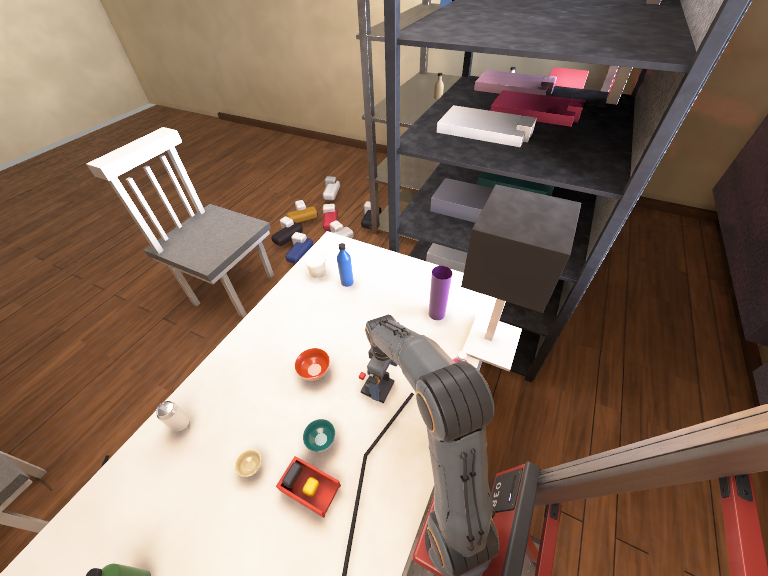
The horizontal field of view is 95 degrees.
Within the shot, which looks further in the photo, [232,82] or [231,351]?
[232,82]

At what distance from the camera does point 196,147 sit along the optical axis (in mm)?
4285

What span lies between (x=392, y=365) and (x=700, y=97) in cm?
308.7

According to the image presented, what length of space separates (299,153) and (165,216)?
1.595m

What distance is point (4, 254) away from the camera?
3005 millimetres

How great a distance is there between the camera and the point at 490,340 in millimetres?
1350

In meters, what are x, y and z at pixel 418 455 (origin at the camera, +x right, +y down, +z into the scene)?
(0.106, 0.517, 1.093)

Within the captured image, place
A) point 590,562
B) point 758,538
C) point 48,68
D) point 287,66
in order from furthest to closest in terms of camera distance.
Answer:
point 48,68 > point 287,66 > point 590,562 > point 758,538

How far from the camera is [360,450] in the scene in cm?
110.8

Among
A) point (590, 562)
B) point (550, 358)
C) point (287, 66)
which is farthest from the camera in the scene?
point (287, 66)

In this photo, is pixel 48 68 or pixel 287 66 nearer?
pixel 287 66

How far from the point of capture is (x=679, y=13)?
130.3cm

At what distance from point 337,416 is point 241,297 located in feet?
5.585

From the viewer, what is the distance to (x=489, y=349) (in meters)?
1.328

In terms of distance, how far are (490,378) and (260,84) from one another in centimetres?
420.2

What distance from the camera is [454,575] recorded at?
74.3 centimetres

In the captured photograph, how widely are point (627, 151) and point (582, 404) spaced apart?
1328mm

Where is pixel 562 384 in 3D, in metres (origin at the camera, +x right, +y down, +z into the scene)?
(1.035, 0.560, 2.056)

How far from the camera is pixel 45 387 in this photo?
213.7 cm

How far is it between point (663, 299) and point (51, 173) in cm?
599.0

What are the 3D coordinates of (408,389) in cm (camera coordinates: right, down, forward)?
(8.6, 35.6, 124.4)

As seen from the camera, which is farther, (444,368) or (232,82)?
(232,82)

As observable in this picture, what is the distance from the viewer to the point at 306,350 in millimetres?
1300
